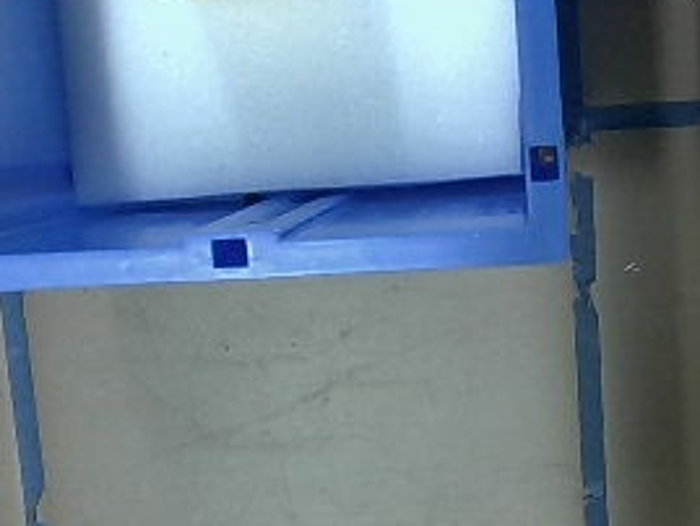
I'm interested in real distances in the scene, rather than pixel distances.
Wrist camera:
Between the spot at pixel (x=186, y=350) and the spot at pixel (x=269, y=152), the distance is 10.1 centimetres.
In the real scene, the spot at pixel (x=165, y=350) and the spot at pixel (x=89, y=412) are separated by 4.4 centimetres, point to point.
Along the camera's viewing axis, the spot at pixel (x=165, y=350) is 52.3 centimetres out.
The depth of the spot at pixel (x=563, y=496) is 50.2 centimetres.
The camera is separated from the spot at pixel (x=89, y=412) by 53.3 centimetres.
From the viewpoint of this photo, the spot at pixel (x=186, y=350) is 52.1 centimetres away.
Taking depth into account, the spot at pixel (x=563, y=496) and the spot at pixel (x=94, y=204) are 22.4 centimetres apart.
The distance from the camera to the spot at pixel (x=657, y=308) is 48.4 centimetres.
